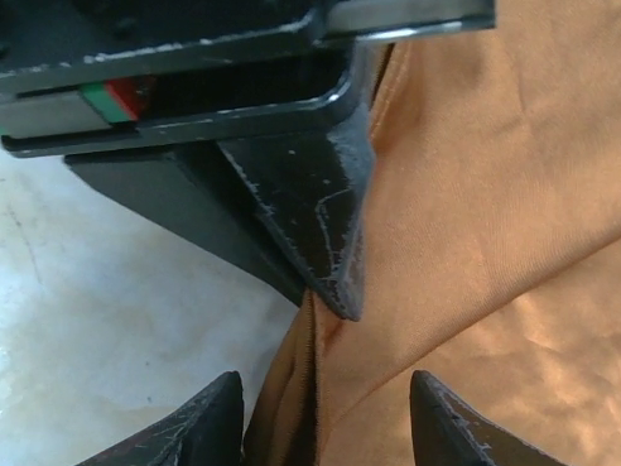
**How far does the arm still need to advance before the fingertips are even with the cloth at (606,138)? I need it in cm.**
10.2 cm

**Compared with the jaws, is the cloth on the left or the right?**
right

